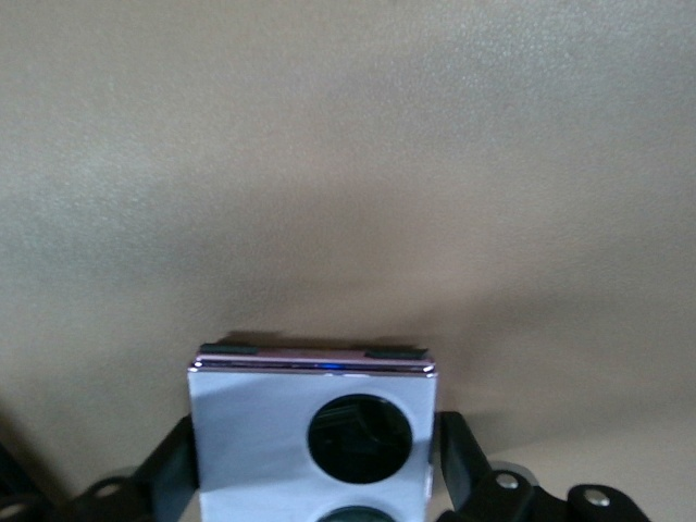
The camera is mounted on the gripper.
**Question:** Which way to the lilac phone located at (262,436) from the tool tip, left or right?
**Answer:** left

